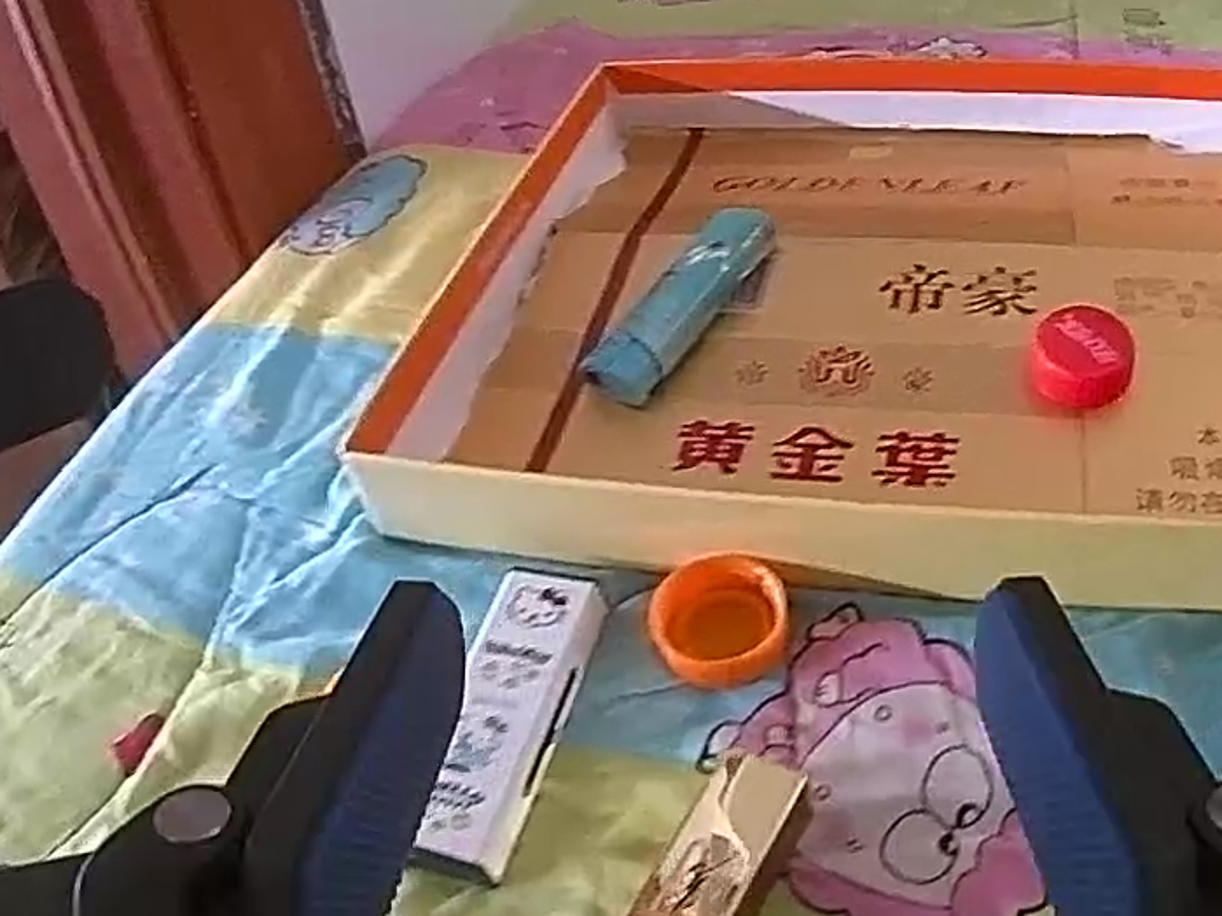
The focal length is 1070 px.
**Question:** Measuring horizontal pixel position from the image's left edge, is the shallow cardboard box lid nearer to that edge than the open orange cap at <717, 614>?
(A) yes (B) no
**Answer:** (B)

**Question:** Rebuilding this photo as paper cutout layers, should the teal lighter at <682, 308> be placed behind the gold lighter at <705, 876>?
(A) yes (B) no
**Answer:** (A)

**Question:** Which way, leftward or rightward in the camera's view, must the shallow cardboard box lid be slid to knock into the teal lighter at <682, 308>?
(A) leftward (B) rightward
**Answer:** (A)

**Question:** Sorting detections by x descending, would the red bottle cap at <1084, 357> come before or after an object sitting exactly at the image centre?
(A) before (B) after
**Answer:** (A)

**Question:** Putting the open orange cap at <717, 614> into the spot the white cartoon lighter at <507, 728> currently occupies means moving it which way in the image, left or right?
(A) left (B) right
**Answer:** (A)

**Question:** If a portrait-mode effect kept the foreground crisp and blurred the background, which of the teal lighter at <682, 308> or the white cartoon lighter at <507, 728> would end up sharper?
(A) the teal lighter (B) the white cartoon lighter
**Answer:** (B)

